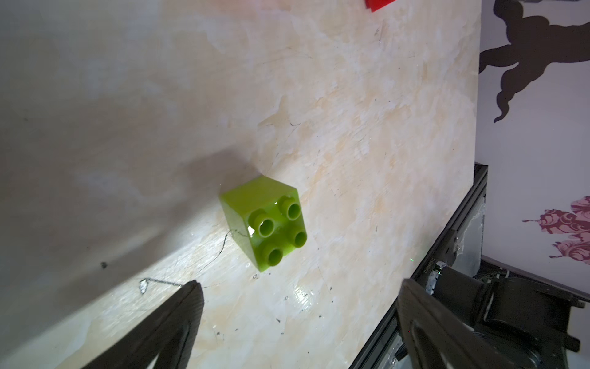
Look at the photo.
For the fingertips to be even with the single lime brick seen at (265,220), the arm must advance 1.8 centimetres.
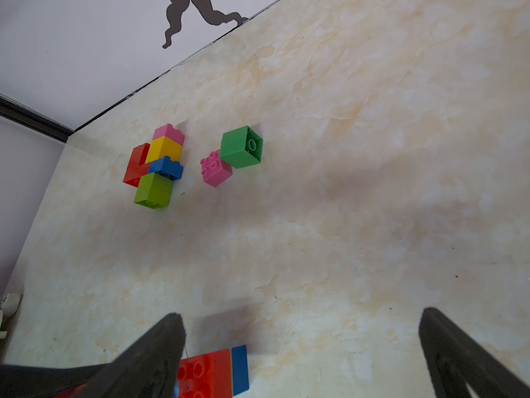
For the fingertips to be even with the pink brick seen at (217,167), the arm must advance 21.7 centimetres.
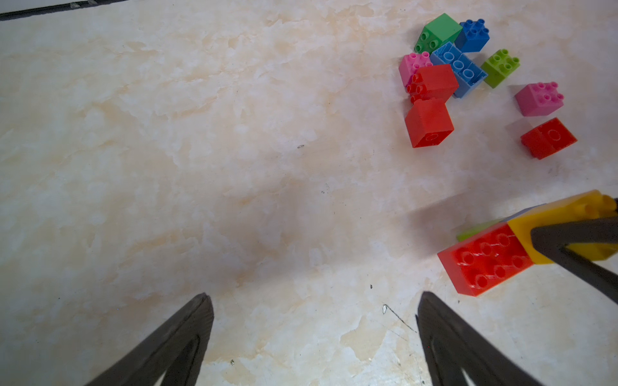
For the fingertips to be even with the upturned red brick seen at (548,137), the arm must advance 17.2 centimetres.
